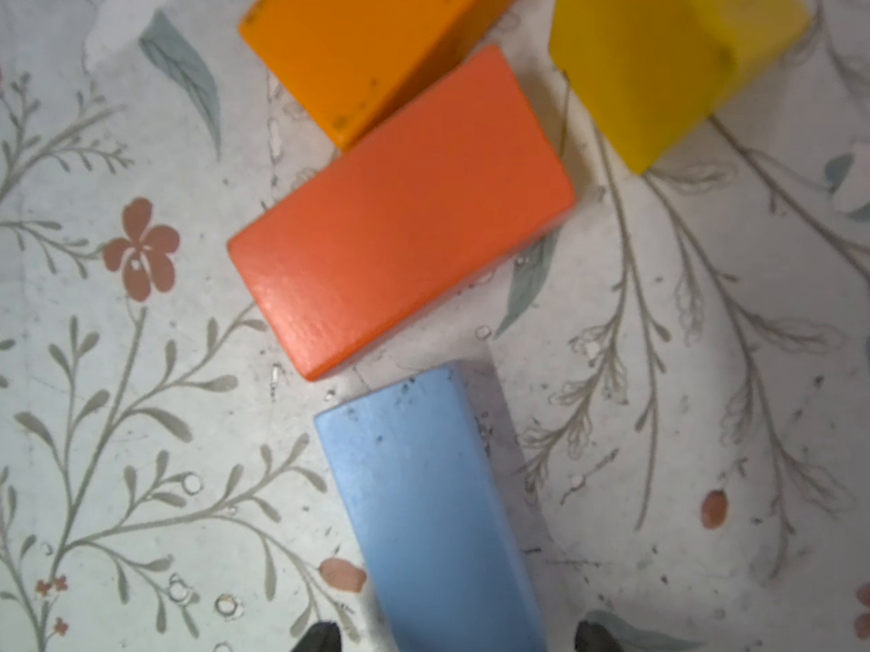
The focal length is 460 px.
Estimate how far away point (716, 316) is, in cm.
9.4
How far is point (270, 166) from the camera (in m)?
0.099
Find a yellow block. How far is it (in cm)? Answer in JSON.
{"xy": [656, 55], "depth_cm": 6.4}
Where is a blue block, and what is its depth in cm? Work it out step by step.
Pixel: (401, 439)
Endpoints: (366, 562), (504, 513)
Span in pixels = √((504 - 366)² + (562 - 513)²) = 146 px
Actual span ≈ 3.0 cm
Distance = focal length · actual span / span in pixels = 460 · 3.0 / 146 = 9.5 cm
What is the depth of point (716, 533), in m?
0.100
